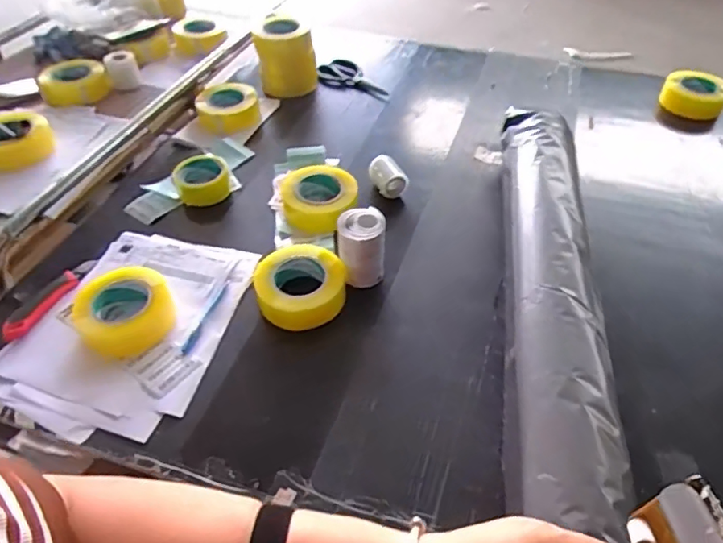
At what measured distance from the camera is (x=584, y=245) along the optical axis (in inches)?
29.87

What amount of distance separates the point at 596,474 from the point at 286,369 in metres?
0.414

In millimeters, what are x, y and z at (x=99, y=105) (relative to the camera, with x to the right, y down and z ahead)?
(-609, -385, 1267)

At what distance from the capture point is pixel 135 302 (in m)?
0.833

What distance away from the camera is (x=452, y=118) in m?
1.162

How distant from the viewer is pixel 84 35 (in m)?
1.465

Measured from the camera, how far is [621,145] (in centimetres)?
113.5

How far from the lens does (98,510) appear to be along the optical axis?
1.048 ft

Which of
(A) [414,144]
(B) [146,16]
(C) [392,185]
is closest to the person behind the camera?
(C) [392,185]

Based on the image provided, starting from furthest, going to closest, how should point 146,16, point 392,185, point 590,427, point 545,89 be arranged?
point 146,16, point 545,89, point 392,185, point 590,427

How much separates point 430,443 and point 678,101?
0.993 metres

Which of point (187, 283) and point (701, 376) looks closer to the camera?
point (701, 376)

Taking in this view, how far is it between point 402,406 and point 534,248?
285mm

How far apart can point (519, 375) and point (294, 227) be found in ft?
1.535

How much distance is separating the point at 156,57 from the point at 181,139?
12.18 inches

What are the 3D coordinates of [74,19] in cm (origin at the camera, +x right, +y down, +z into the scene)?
(-75.5, -66.1, 143.2)

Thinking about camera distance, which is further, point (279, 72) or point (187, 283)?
point (279, 72)

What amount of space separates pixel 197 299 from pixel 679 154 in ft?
3.241

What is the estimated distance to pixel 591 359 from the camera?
23.76 inches

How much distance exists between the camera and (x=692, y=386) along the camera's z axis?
0.738 meters

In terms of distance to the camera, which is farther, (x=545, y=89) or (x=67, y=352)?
(x=545, y=89)

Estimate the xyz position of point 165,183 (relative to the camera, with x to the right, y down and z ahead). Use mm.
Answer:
(-376, -169, 1044)

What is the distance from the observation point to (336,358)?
771 millimetres
